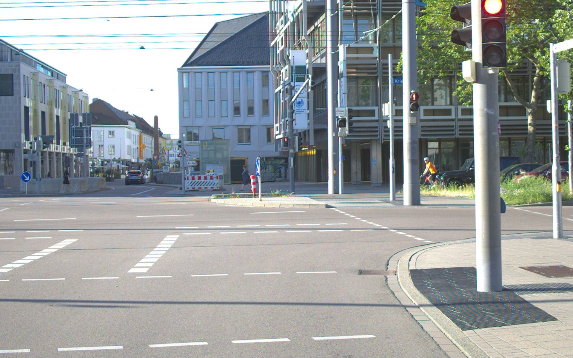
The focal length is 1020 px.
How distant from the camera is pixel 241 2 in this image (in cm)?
3434

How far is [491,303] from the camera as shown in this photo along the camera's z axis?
10.6 metres

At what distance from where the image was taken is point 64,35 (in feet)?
111

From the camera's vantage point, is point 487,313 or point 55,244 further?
point 55,244

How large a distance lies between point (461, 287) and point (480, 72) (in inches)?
2033

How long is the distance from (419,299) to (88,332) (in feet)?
12.8

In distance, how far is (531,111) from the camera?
222 feet

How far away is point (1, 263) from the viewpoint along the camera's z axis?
1499 centimetres

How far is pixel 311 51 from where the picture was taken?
66.8 meters

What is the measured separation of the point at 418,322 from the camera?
31.2ft

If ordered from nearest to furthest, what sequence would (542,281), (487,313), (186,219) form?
(487,313) < (542,281) < (186,219)

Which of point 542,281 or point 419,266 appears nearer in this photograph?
point 542,281

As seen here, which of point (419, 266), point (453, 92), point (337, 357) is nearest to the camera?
point (337, 357)

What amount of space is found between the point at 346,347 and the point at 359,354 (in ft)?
1.34

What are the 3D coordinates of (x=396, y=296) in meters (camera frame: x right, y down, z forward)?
(1.26, 1.35, 11.52)

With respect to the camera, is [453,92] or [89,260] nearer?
[89,260]

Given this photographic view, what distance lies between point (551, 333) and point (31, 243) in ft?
40.1

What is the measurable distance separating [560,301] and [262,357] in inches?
161

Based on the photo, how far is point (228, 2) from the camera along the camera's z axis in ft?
113

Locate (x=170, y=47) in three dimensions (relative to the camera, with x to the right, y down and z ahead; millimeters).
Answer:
(-4136, -4592, 37088)

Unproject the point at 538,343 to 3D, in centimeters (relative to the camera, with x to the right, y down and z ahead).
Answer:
(208, 137, 838)

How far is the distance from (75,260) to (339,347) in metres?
7.96

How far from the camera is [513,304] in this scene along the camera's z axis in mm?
10517
